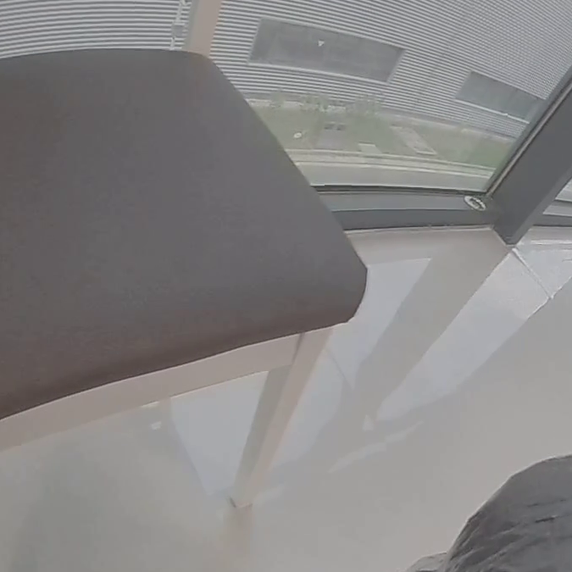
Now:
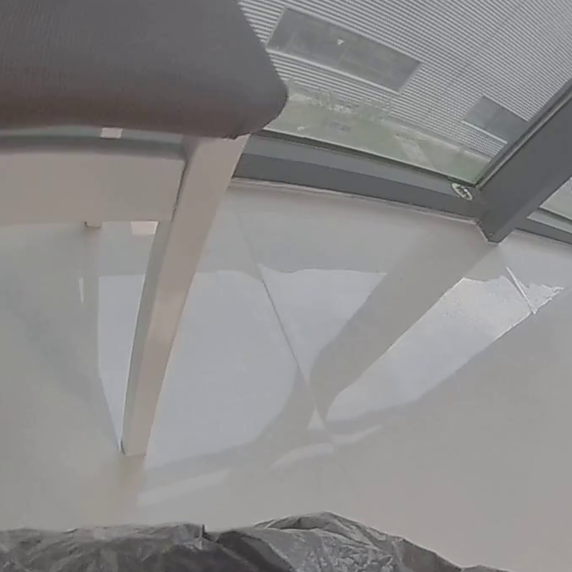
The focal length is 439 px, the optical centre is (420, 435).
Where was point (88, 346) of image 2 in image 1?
[184, 419]
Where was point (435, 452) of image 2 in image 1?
[489, 458]
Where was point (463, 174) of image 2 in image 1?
[471, 175]
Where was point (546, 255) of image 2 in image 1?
[562, 243]
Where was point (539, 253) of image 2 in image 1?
[555, 243]
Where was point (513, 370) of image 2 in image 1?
[547, 367]
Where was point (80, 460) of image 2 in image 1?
[200, 518]
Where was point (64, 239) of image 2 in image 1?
hidden
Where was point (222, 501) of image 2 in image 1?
[321, 531]
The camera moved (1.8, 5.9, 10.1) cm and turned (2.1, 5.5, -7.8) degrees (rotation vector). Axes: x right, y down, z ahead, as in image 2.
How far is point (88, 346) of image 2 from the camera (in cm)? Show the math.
Same point in image 1: (184, 419)
Lens distortion: too large to triangulate
Depth by eye ≈ 46.7 cm
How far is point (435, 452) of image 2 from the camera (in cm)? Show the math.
Same point in image 1: (489, 458)
Lens distortion: small
Without the rotation = (489, 458) rotated by (-2.1, -5.5, 7.8) degrees = (442, 480)
Shift in y = 480 − 452 = 28 px
Pixels from centre = 480 − 435 = 45 px
Depth = (focal length × move down − pixels from centre × move ahead) ÷ shift = (439 × 5.9 − 45 × 10.1) ÷ 28 = (2590.1 − 454.5) ÷ 28 = 2135.6 ÷ 28 = 76.3 cm
